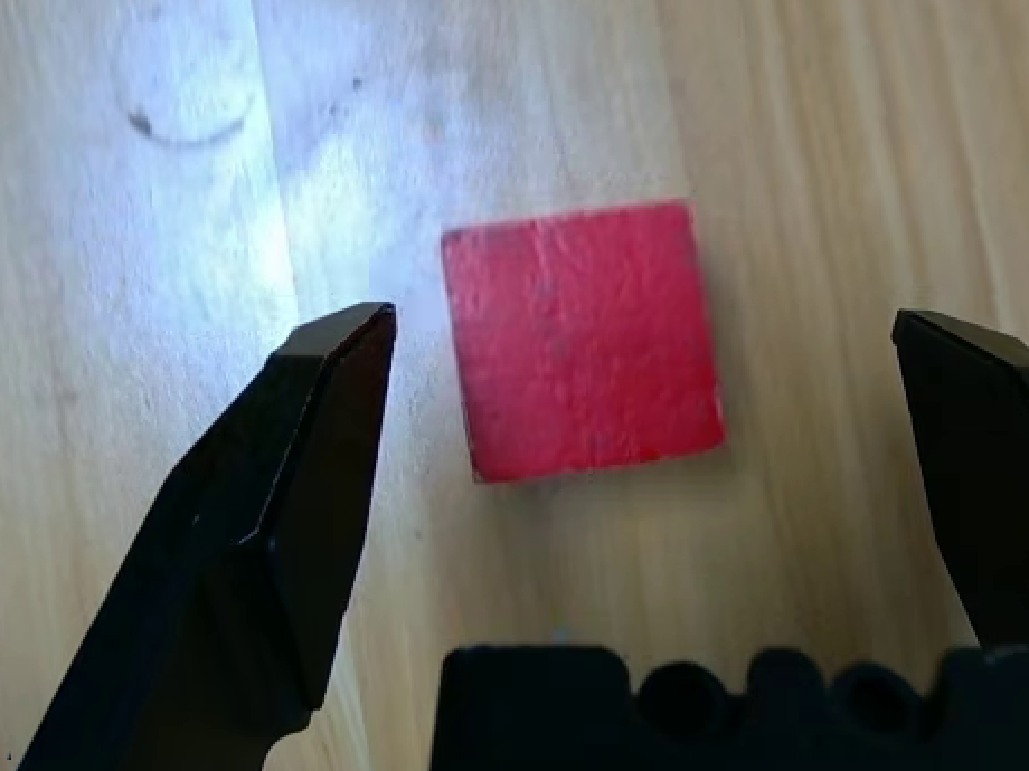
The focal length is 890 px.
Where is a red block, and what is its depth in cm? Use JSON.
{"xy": [582, 340], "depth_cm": 13.7}
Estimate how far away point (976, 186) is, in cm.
17.7
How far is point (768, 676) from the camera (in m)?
0.061
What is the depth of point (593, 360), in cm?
13.7
